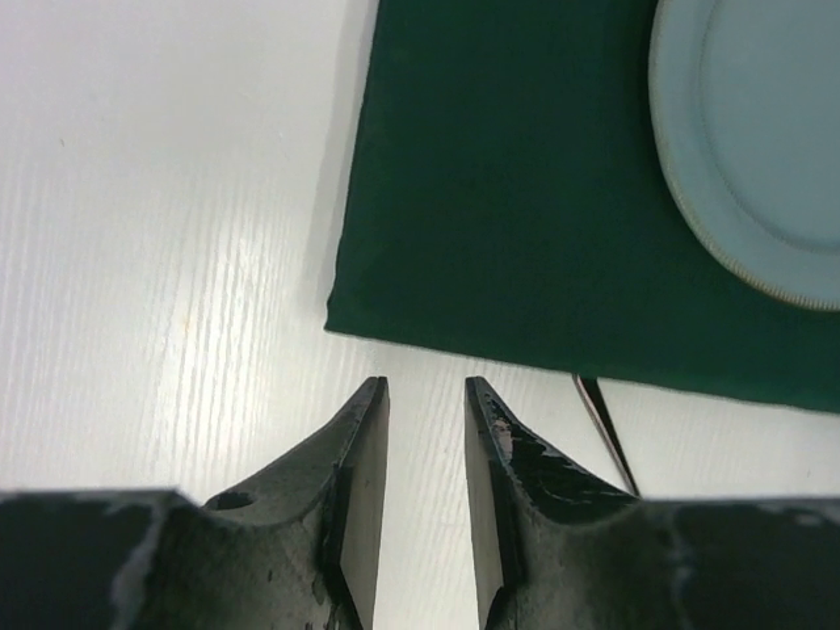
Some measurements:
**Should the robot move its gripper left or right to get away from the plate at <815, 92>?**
left

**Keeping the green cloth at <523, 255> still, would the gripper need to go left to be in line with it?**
no

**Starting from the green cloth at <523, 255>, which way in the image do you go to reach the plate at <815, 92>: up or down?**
up

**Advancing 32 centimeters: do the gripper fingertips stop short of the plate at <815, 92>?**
no

